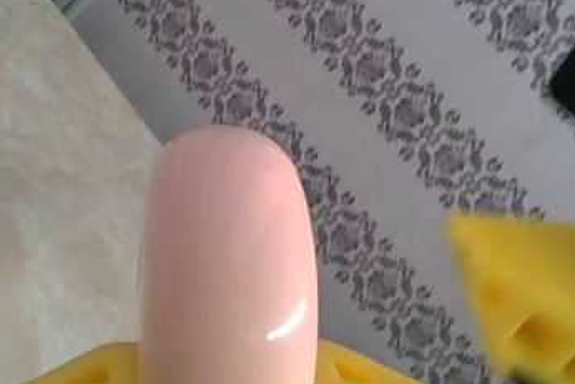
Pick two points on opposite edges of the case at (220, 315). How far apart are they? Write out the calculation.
Real span ≈ 2.0 cm
Endpoints: (140, 315), (318, 315)
Span in the image = 318 - 140 = 178 px
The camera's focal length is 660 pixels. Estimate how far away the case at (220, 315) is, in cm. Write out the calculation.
Distance = focal length * real span / span in the image = 660 * 2.0 / 178 = 7.4 cm
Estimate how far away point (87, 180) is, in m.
0.510
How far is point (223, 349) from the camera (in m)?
0.068
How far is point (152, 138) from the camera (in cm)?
66.0
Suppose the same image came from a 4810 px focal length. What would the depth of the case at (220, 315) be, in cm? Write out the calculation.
Distance = focal length * real span / span in the image = 4810 * 2.0 / 178 = 54.0 cm
